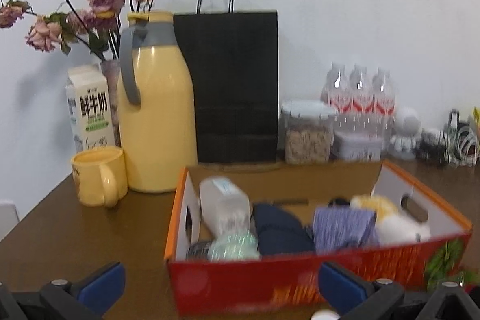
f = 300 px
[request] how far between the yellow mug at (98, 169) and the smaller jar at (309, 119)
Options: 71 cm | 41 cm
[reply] 41 cm
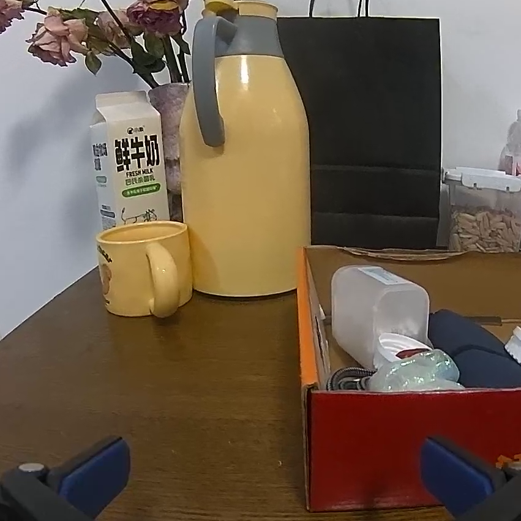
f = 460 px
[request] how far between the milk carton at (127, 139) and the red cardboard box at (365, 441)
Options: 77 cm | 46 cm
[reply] 46 cm
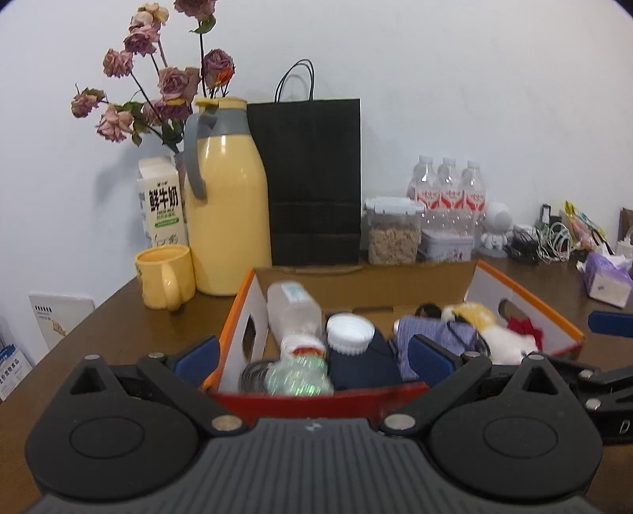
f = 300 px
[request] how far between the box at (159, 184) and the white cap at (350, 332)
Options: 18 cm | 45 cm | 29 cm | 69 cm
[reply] 45 cm
